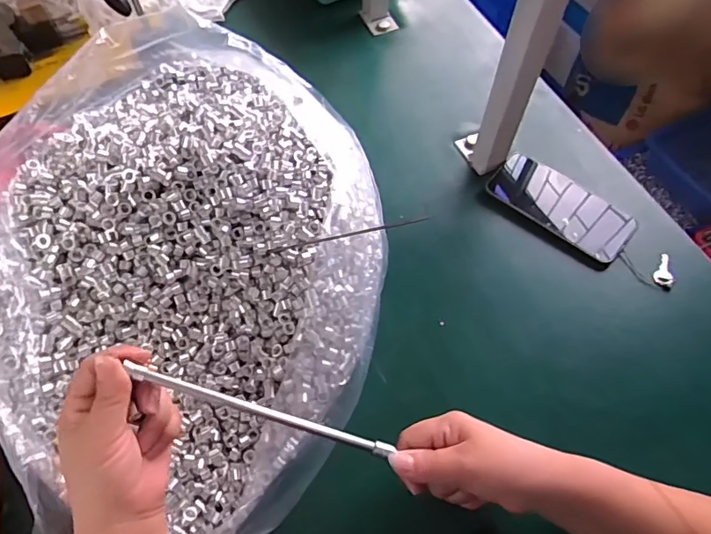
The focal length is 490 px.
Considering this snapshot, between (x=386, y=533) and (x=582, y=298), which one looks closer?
(x=386, y=533)

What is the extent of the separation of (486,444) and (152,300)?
0.32 meters

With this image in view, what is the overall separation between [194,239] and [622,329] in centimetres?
43.5

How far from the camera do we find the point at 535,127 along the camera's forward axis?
65.4cm

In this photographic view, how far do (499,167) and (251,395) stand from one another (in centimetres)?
37.4

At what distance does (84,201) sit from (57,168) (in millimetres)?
55

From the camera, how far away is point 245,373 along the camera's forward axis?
17.89 inches

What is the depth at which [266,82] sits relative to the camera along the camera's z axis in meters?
0.56

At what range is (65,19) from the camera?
697 mm

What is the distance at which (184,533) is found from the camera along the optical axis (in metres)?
0.40

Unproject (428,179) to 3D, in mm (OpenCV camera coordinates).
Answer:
(88, -106, 590)

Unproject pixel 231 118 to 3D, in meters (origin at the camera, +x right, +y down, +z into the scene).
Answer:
(-0.125, -0.150, 0.488)

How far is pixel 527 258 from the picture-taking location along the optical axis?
1.753 ft

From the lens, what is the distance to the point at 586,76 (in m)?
1.37

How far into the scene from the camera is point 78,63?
475 millimetres

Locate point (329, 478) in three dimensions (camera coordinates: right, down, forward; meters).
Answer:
(-0.023, 0.188, 0.432)

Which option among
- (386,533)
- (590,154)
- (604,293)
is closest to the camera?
(386,533)

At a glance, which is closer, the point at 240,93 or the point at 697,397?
the point at 697,397

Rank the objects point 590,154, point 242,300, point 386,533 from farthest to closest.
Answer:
1. point 590,154
2. point 242,300
3. point 386,533

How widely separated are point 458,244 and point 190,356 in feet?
0.98

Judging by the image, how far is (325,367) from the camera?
43.6 cm

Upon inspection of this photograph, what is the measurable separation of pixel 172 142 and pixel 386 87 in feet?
1.11

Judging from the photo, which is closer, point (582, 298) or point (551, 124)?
point (582, 298)
